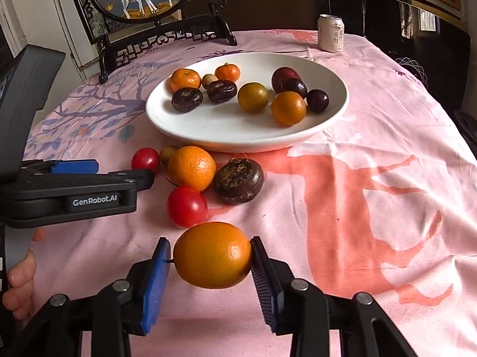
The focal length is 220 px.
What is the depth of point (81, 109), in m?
0.43
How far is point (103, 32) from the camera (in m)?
1.27
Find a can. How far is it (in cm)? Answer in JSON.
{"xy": [330, 34], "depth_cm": 36.3}
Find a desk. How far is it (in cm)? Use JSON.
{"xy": [379, 240], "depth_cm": 12.9}
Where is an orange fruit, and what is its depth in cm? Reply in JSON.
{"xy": [213, 255], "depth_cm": 10.1}
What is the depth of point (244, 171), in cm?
17.3
